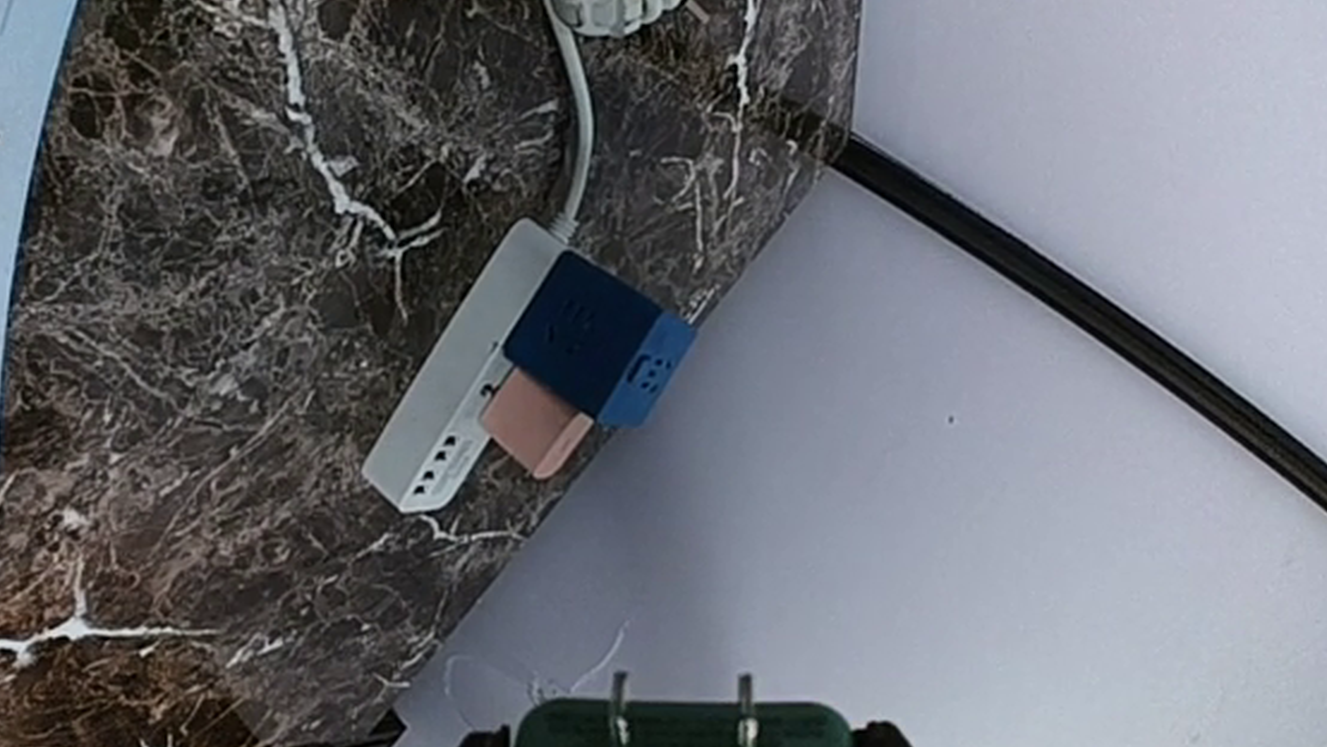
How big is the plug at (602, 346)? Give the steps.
Actual size ≈ 7.7 cm
Endpoints: (533, 301), (665, 388)
Size in the image = √((665 − 533)² + (388 − 301)²) = 158 px
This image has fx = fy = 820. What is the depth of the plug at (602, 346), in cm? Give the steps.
Distance from the camera = focal length × actual size ÷ size in the image = 820 × 7.7 ÷ 158 = 40.0 cm
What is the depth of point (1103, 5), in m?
0.460
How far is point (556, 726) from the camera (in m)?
0.087
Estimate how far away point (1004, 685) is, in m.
0.650
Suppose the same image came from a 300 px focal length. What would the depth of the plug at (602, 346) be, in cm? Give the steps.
Distance from the camera = focal length × actual size ÷ size in the image = 300 × 7.7 ÷ 158 = 14.6 cm
